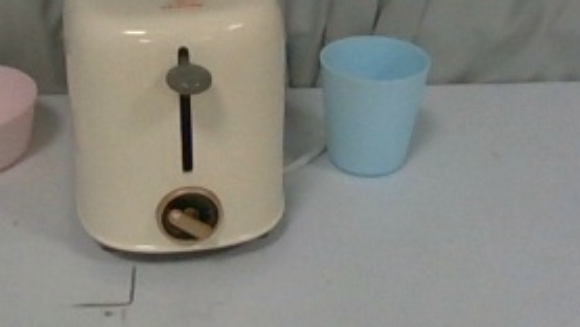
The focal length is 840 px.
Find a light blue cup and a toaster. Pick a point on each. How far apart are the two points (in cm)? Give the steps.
Light blue cup: pixel (373, 74), depth ≈ 62.1 cm
Toaster: pixel (174, 74), depth ≈ 44.0 cm
Offset across the image ≈ 15.0 cm
Depth offset = 62.1 − 44.0 = 18.1 cm
Total distance = √(offset across the image² + depth offset²) = √(15.0² + 18.1²) = 23.5 cm
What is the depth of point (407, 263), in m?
0.52
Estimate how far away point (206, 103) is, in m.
0.47
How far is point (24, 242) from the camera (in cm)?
54.7
